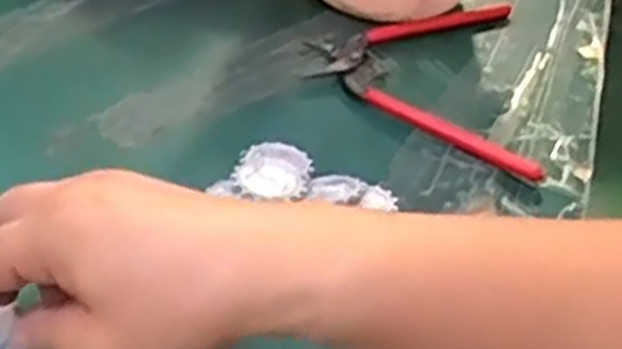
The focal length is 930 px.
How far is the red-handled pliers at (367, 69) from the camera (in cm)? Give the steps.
Opposite edges: (305, 42), (544, 180)
Physical size across the view ≈ 15.3 cm
Apparent size = √((544 − 305)² + (180 − 42)²) = 276 px
Depth = focal length × physical size / apparent size = 930 × 15.3 / 276 = 51.6 cm
